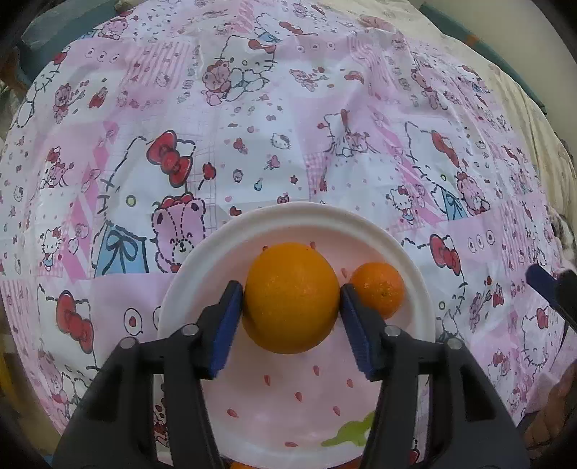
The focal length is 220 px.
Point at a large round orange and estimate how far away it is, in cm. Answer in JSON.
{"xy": [291, 289], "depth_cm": 9.8}
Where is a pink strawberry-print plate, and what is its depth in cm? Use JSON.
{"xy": [301, 409], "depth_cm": 12.5}
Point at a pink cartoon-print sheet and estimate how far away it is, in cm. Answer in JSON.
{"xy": [181, 118], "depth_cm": 18.0}
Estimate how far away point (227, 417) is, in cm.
10.4
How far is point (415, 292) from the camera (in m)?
0.154
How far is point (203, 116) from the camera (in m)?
0.186
